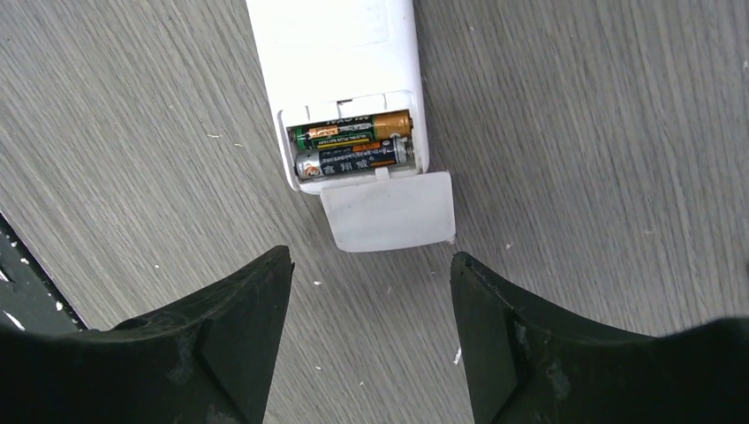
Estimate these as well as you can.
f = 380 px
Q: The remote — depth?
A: Approximately 5.0 inches.
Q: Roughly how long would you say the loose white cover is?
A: Approximately 1.9 inches.
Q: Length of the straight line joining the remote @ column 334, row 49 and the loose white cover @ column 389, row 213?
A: Approximately 2.4 inches.
